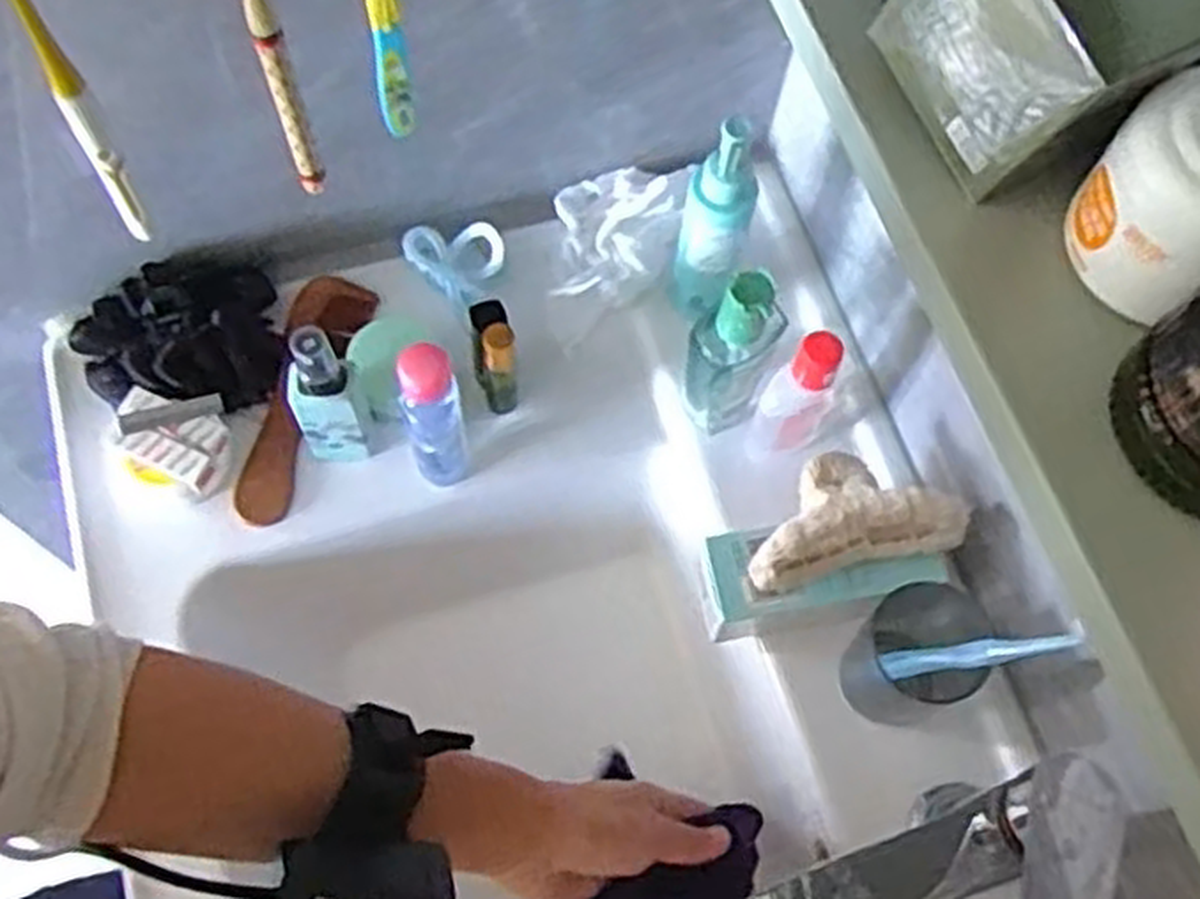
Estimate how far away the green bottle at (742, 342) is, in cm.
62.5
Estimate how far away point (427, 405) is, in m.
0.61
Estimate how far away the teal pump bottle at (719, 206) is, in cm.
64.0
